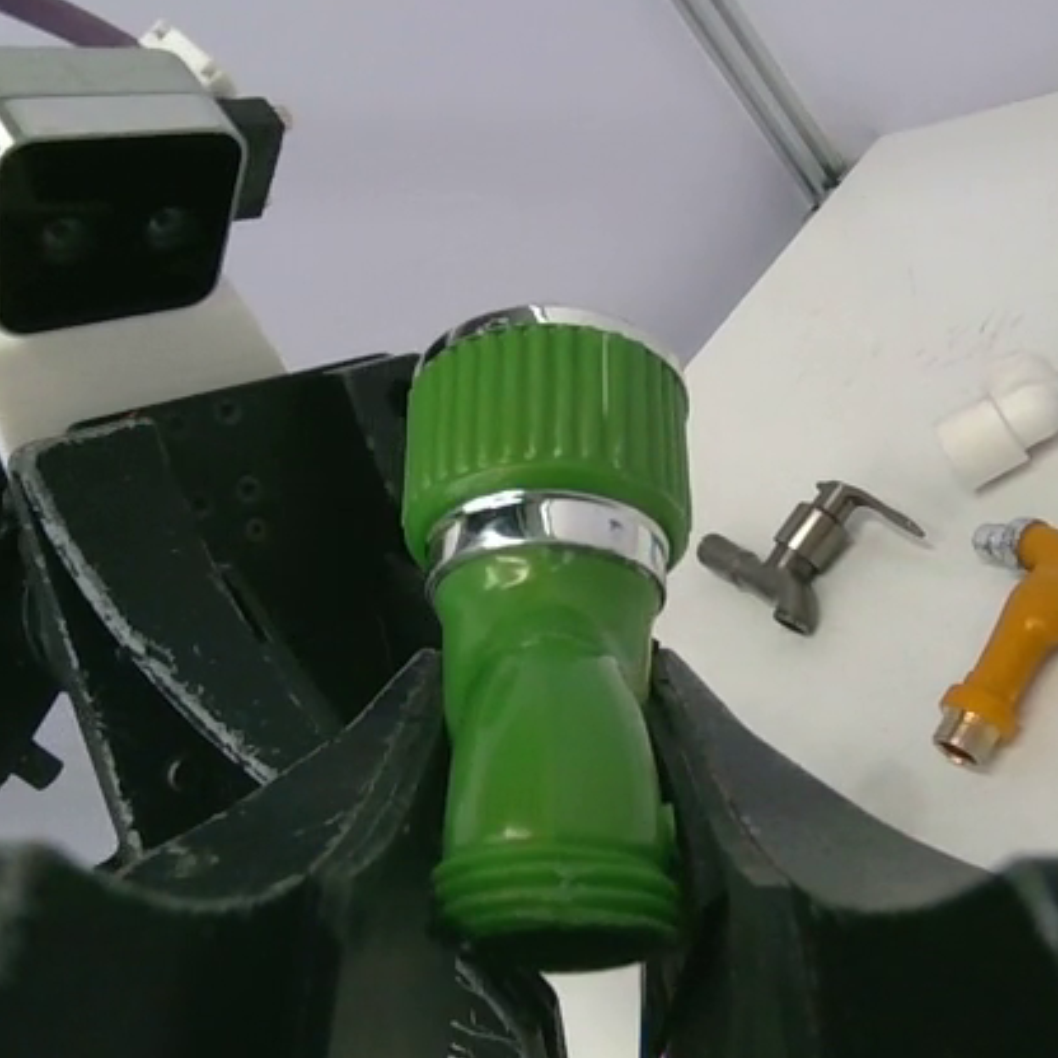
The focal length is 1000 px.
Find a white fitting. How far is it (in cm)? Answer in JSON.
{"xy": [990, 436], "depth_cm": 44.4}
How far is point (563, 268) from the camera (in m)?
0.80
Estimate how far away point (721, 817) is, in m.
0.08
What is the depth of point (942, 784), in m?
0.38
